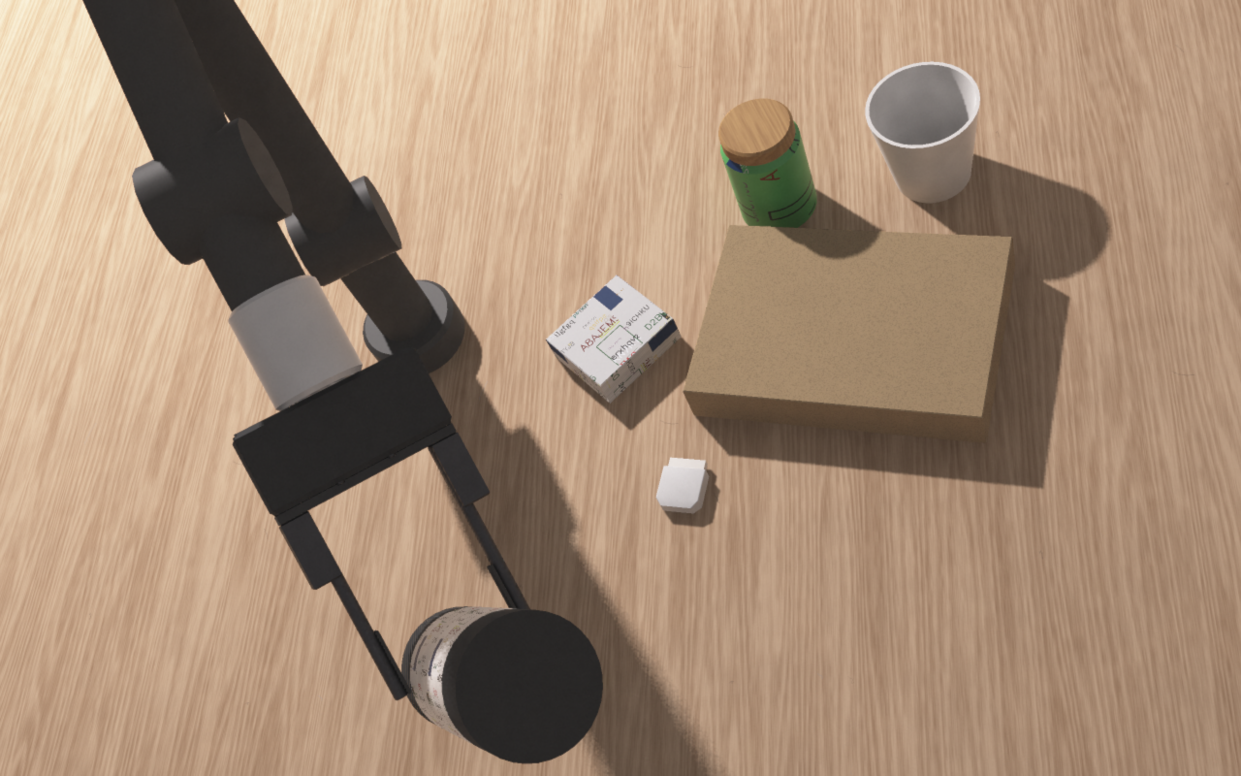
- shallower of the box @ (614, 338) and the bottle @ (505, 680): bottle
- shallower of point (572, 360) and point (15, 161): point (572, 360)
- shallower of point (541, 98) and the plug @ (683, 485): plug @ (683, 485)
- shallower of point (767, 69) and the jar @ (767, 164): jar @ (767, 164)
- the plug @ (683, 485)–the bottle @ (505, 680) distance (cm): 40
